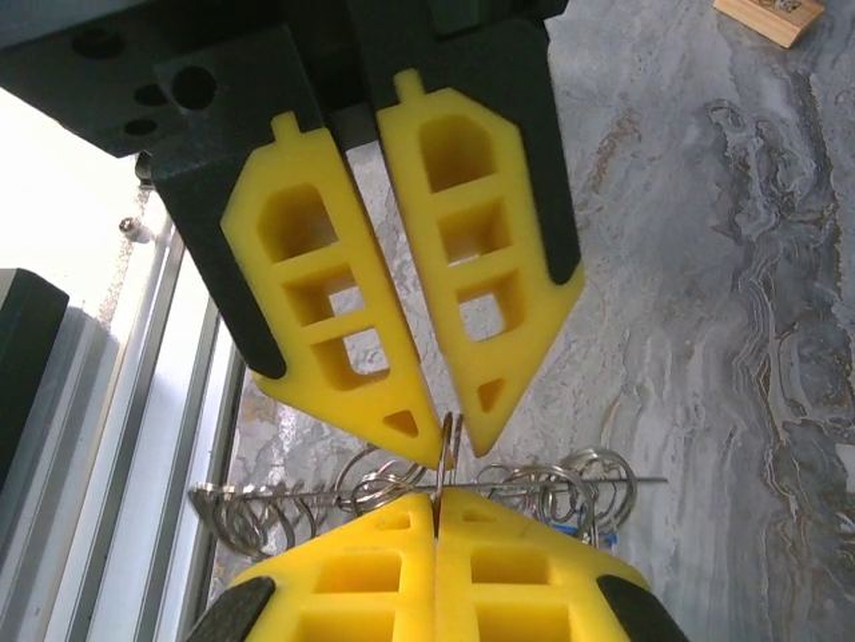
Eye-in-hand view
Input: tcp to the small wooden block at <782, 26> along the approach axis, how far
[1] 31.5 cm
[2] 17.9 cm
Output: [1]
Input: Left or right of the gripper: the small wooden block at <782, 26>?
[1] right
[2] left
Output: [1]
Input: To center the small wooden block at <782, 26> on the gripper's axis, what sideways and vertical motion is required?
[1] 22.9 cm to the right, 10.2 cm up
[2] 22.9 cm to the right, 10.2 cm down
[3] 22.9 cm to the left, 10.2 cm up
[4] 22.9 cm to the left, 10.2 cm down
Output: [1]
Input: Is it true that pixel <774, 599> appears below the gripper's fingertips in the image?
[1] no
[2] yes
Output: [2]
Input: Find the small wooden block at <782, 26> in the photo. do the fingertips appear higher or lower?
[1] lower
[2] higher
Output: [1]
